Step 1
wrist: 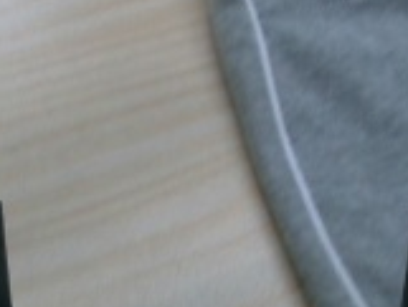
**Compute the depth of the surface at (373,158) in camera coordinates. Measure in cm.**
17.3 centimetres

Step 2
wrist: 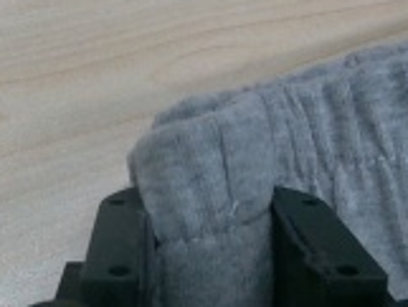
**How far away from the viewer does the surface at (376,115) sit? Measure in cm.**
14.5 centimetres

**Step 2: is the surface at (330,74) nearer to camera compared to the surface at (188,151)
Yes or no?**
no

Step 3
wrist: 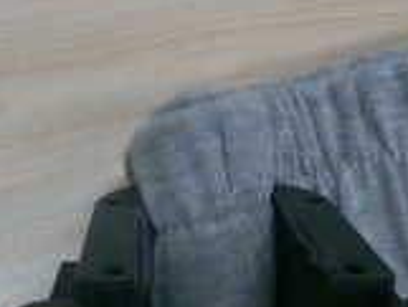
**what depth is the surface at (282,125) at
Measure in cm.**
12.8 centimetres

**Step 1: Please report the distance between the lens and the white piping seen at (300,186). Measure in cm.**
16.2 centimetres

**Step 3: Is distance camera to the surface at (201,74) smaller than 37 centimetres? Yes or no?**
yes

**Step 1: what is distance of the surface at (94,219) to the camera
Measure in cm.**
14.8 centimetres

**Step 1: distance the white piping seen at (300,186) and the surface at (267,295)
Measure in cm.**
3.5 centimetres

